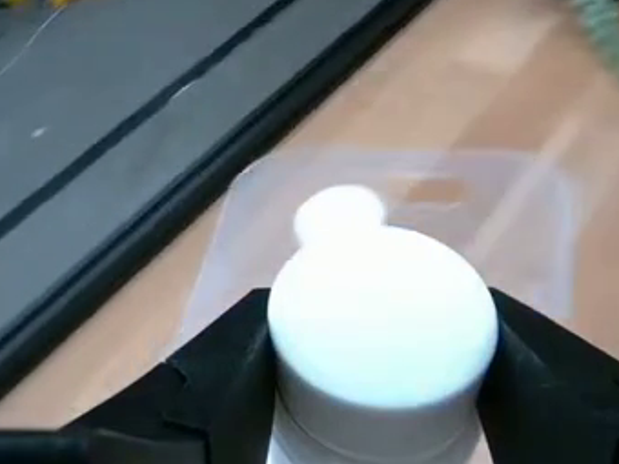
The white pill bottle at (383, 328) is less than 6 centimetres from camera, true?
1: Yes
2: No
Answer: 2
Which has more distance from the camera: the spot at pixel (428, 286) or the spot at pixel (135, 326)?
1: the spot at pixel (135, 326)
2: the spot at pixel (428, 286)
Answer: 1
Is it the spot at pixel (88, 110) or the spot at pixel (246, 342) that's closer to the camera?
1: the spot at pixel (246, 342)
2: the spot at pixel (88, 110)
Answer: 1
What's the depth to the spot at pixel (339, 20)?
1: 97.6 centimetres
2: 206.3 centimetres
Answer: 2
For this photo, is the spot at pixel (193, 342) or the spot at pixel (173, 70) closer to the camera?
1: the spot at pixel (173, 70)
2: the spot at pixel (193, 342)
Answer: 2
